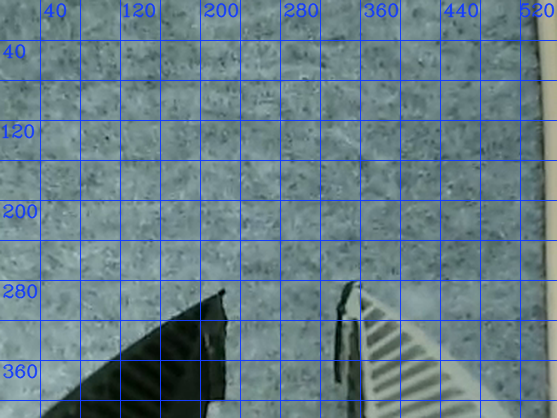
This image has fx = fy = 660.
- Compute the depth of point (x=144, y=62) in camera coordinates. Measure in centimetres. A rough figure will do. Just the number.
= 15
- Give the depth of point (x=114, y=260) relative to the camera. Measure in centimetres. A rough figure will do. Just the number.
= 16
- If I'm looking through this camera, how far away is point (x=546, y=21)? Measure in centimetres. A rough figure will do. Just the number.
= 15
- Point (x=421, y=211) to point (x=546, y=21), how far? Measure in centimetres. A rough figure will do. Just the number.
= 5
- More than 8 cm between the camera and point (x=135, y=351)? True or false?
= true
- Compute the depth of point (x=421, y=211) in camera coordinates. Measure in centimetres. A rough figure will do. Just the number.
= 15
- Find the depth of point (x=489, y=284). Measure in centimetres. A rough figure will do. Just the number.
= 15
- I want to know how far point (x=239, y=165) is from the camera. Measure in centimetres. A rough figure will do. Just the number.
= 15
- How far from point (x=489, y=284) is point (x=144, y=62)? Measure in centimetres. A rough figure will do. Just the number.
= 10
